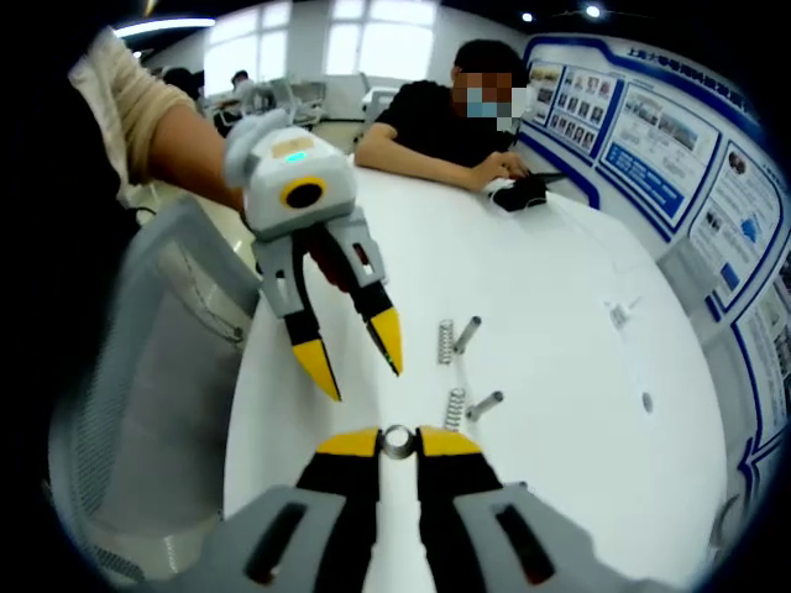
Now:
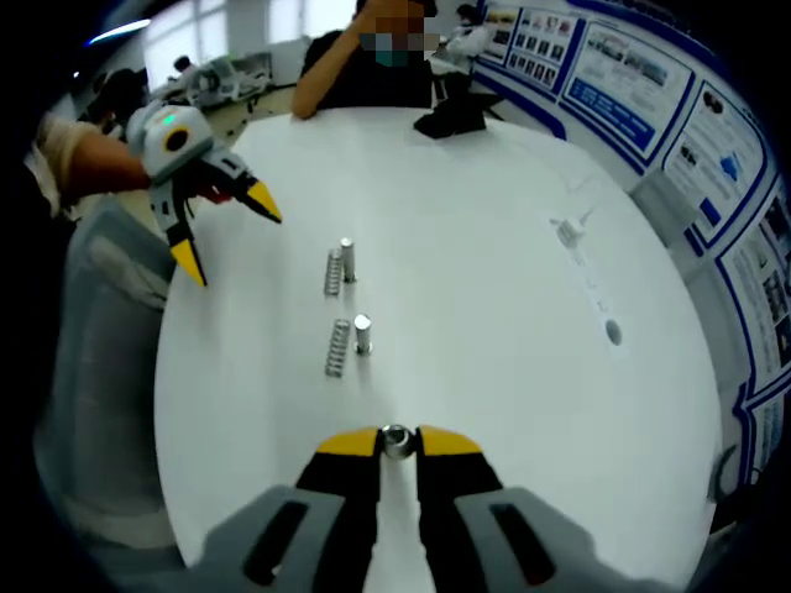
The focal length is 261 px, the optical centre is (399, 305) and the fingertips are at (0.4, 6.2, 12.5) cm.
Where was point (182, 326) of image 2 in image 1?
[261, 370]
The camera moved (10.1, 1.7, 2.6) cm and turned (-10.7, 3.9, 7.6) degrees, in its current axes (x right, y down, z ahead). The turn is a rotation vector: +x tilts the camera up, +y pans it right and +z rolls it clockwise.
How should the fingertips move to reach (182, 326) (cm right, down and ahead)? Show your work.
Match in image 1: (261, 370)
Lens distortion: too large to triangulate
Depth by eye ≈ 21.5 cm
Right of the camera ≈ -24.3 cm
Down from the camera ≈ 2.4 cm
Offset = (right, down, depth) − fingertips = (-24.3, 2.4, 21.5) − (0.4, 6.2, 12.5) = (-24.7, -3.8, 9.0) cm
Is that point where the fingertips would close? no
